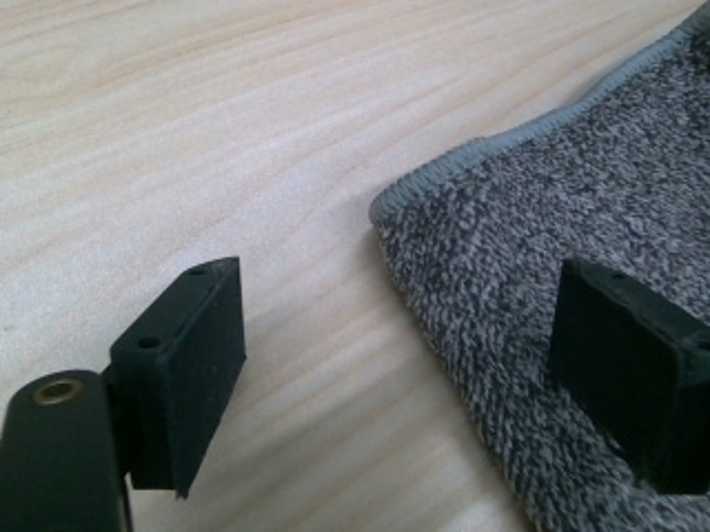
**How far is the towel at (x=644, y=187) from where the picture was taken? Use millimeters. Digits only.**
140

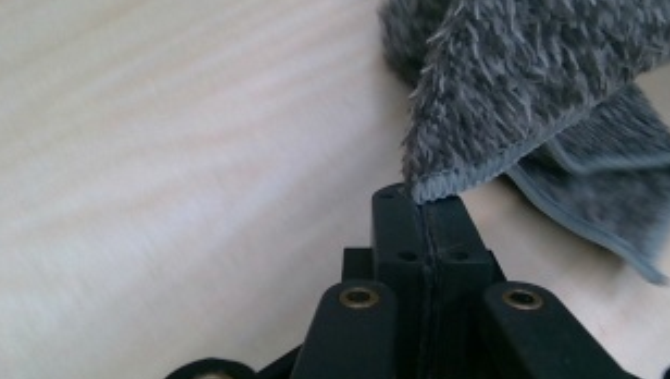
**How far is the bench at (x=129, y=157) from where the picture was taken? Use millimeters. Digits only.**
153

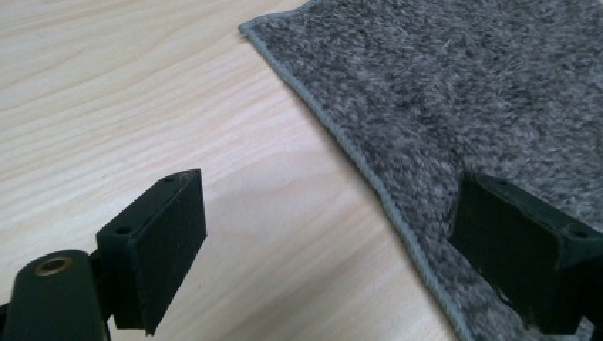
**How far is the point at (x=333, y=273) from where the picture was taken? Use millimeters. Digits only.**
137

